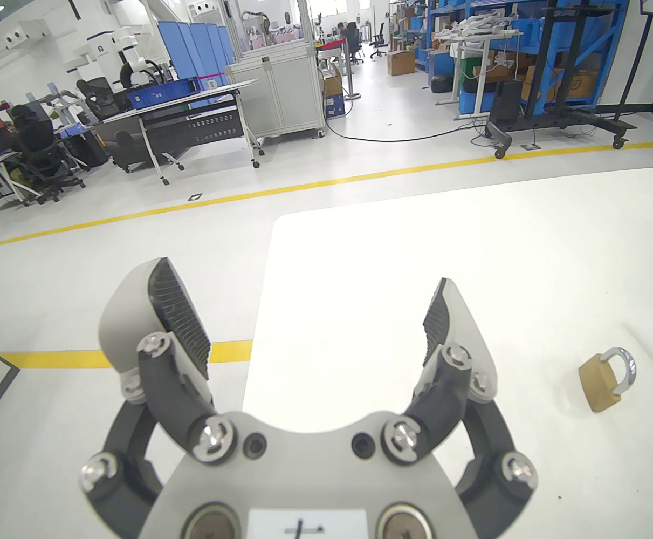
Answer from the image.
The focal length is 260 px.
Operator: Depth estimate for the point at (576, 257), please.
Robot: ~0.35 m
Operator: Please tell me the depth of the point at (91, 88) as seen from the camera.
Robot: ~2.79 m
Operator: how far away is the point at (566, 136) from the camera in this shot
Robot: ~2.09 m
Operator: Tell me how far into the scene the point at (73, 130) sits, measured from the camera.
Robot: ~3.48 m
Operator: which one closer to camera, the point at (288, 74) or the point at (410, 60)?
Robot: the point at (288, 74)
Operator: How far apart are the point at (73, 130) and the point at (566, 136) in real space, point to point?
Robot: ~6.13 m
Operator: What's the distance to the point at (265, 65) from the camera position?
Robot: ~2.48 m
